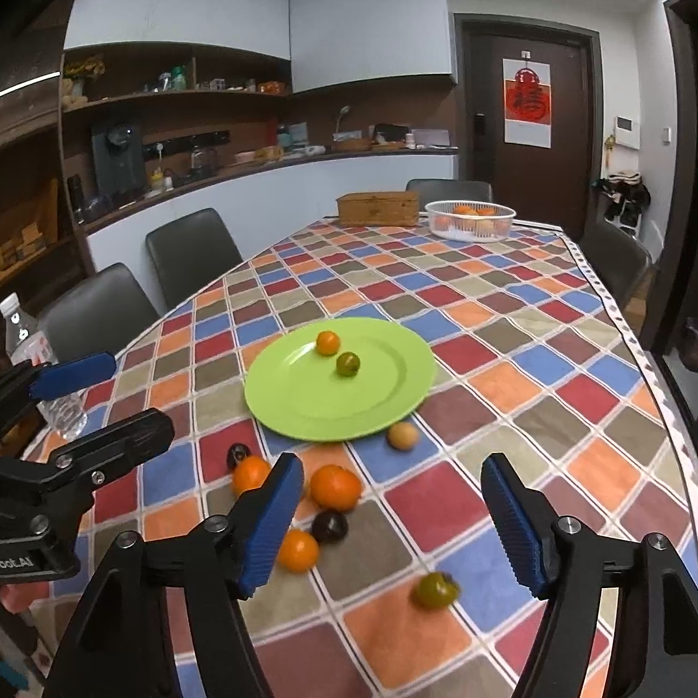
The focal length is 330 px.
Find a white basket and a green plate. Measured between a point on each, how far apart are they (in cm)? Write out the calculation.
White basket: pixel (448, 225), depth ~ 81.4 cm
Green plate: pixel (295, 391), depth ~ 37.0 cm
Offset across the image ~ 47.7 cm
Depth offset = 81.4 - 37.0 = 44.4 cm
Straight-line distance = sqrt(offset across the image**2 + depth offset**2) = sqrt(47.7**2 + 44.4**2) = 65.2 cm
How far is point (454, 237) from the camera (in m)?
0.830
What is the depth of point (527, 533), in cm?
7.5
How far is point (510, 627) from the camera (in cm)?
16.7
